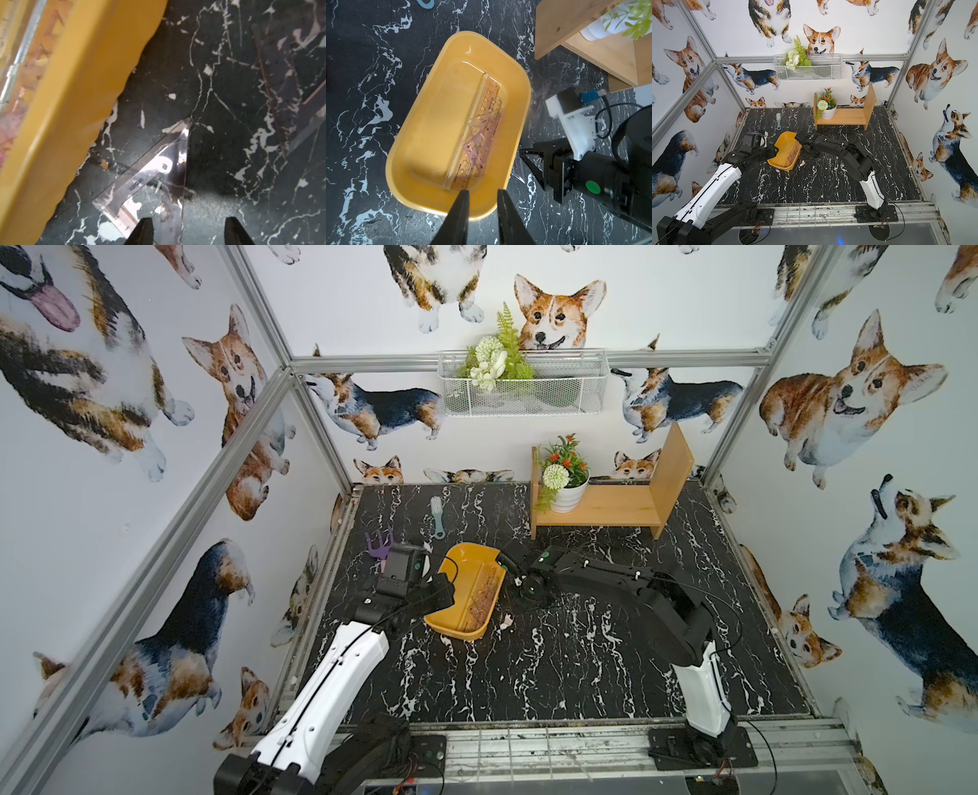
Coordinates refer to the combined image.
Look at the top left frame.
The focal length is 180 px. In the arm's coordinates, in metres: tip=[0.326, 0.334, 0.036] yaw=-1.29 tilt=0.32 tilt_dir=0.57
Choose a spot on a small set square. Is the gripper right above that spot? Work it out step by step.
Small set square: at (151, 178)
Where the gripper would land: (193, 201)
Gap right in the image ≈ -0.028 m
Gap up in the image ≈ 0.013 m
Image right, in the arm's axes = (cos(yaw), sin(yaw)) = (cos(-1.29), sin(-1.29)) = (0.277, -0.961)
Image up, in the arm's axes = (-sin(yaw), cos(yaw)) = (0.961, 0.277)
Move = gap right × image right + gap up × image up = -0.028 × (0.277, -0.961) + 0.013 × (0.961, 0.277) = (0.005, 0.031) m
Goal = tip + move = (0.326, 0.334) + (0.005, 0.031) = (0.331, 0.365) m
Length of the move = √(0.005² + 0.031²) = 0.031 m
Lined up (within 0.02 m)? 0.031 ≥ 0.02, so no
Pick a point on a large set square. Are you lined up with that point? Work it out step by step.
Large set square: at (278, 87)
Where the gripper would land: (193, 201)
Gap right in the image ≈ 0.047 m
Gap up in the image ≈ 0.069 m
Image right, in the arm's axes = (cos(yaw), sin(yaw)) = (cos(-1.29), sin(-1.29)) = (0.277, -0.961)
Image up, in the arm's axes = (-sin(yaw), cos(yaw)) = (0.961, 0.277)
Move = gap right × image right + gap up × image up = 0.047 × (0.277, -0.961) + 0.069 × (0.961, 0.277) = (0.079, -0.026) m
Goal = tip + move = (0.326, 0.334) + (0.079, -0.026) = (0.405, 0.308) m
Length of the move = √(0.079² + (-0.026)²) = 0.083 m
Lined up (within 0.02 m)? 0.083 ≥ 0.02, so no
